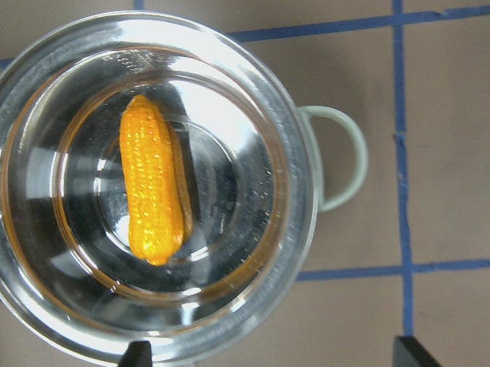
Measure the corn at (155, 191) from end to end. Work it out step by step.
Physical size ≈ 13.3 cm
Opposite edges: (147, 99), (163, 263)
Size in the image = √((163 − 147)² + (263 − 99)²) = 165 px
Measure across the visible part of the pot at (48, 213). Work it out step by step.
Physical size ≈ 24.0 cm
Opposite edges: (42, 337), (238, 44)
Size in the image = √((238 − 42)² + (337 − 44)²) = 353 px
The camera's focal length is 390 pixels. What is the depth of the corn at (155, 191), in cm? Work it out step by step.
Distance = focal length × physical size / size in the image = 390 × 13.3 / 165 = 31.4 cm
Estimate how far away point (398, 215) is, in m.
0.38
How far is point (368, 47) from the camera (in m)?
0.37
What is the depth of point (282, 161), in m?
0.27
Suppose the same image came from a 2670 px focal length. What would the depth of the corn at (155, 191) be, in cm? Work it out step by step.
Distance = focal length × physical size / size in the image = 2670 × 13.3 / 165 = 215.2 cm
